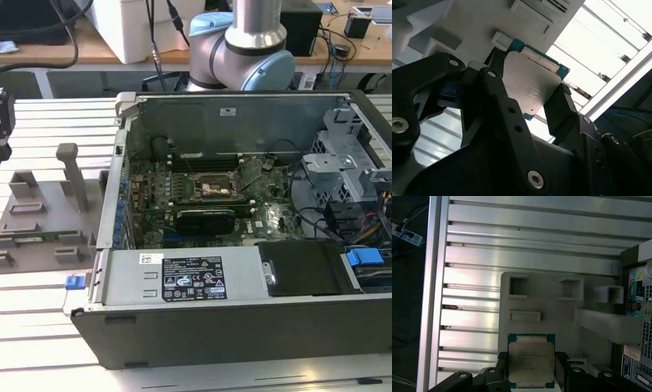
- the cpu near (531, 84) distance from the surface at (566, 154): 6.6 cm.
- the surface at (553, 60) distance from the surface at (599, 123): 130.1 cm.
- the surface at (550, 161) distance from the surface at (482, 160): 2.7 cm.
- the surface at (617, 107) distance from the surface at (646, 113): 19.7 cm.
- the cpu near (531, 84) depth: 14.8 cm.
